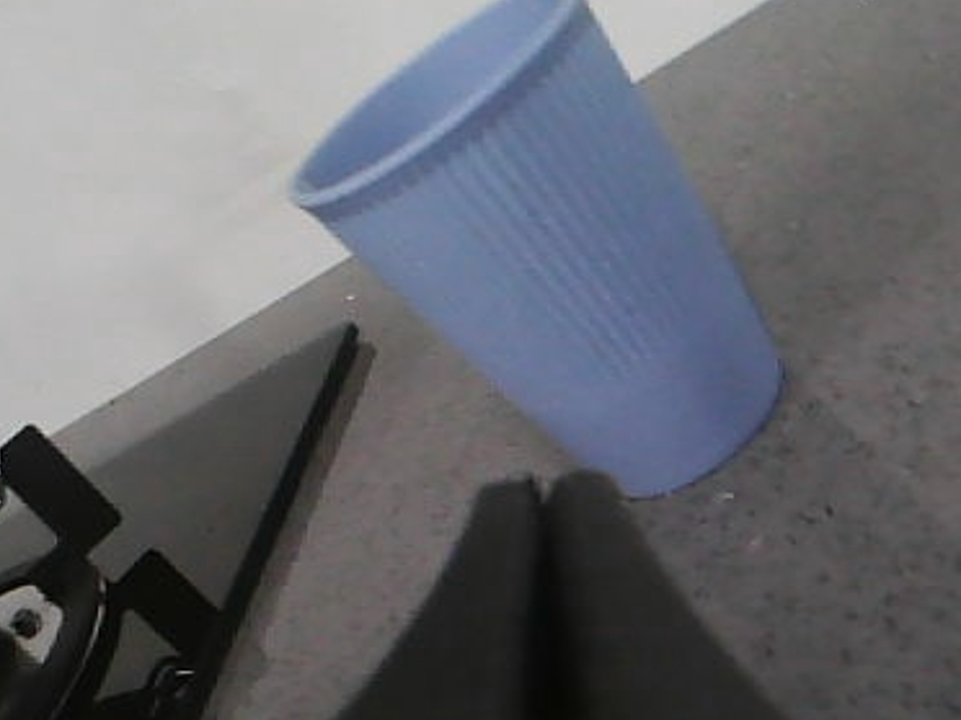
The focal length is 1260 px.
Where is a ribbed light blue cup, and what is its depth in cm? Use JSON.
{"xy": [505, 179], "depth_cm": 25.6}
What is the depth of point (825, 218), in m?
0.366
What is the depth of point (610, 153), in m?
0.267
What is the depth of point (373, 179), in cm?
25.4
